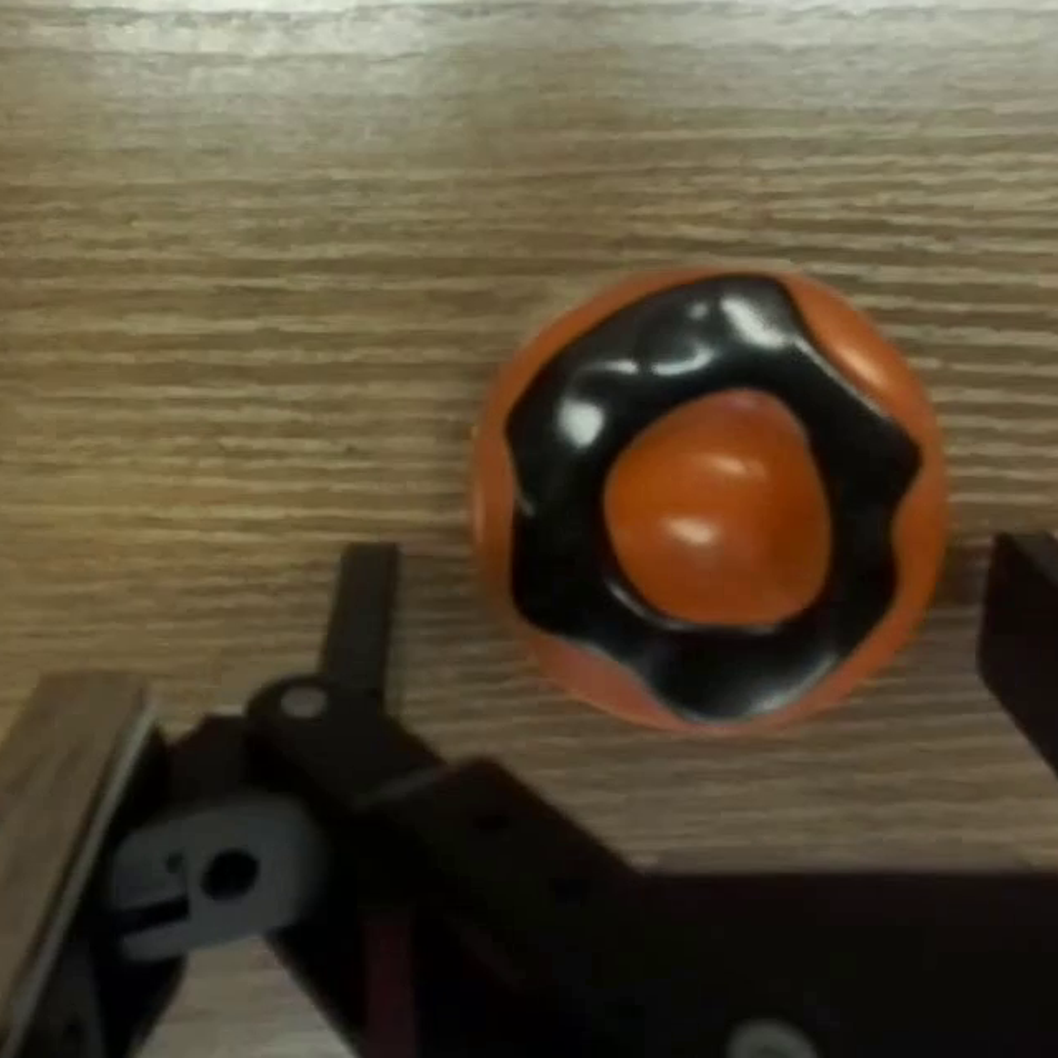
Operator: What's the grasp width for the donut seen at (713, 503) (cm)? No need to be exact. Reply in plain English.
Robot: Approximately 6cm.
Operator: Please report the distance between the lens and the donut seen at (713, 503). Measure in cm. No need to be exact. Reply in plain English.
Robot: Roughly 15cm from the viewpoint.
